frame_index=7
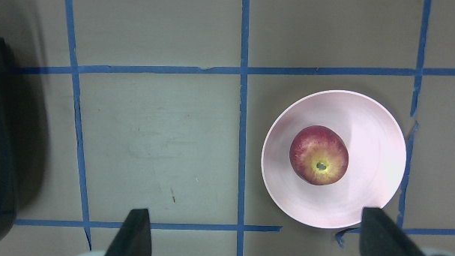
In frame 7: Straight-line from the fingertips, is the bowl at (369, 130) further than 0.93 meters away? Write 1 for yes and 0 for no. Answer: 0
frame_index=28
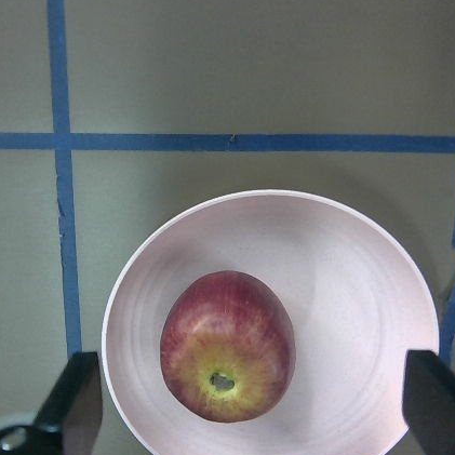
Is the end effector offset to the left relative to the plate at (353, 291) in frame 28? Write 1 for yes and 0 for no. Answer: 1
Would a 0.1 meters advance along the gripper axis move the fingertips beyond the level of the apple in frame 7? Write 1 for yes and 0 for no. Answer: 0
